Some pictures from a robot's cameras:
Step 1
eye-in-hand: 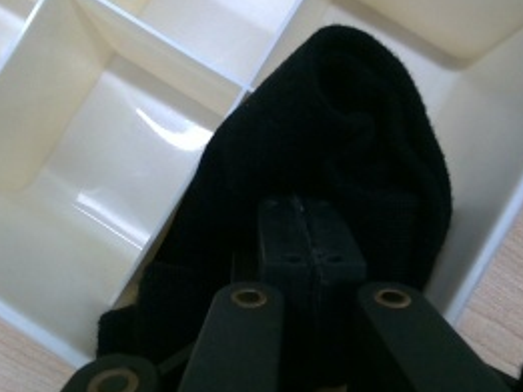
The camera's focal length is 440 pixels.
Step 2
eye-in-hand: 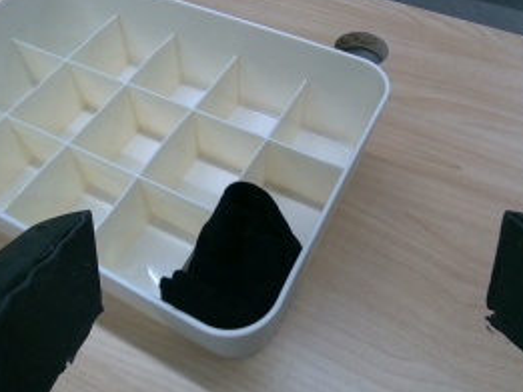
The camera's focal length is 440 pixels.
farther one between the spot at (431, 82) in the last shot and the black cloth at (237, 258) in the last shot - the spot at (431, 82) in the last shot
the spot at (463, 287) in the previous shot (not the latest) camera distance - 7.8 centimeters
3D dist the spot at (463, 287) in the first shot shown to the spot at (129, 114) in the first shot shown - 12.4 centimeters
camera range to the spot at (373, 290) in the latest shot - 27.8 centimeters
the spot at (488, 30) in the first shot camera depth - 13.6 centimeters
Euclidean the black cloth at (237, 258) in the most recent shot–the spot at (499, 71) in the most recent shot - 31.3 centimeters
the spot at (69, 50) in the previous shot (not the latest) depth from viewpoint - 13.1 centimeters
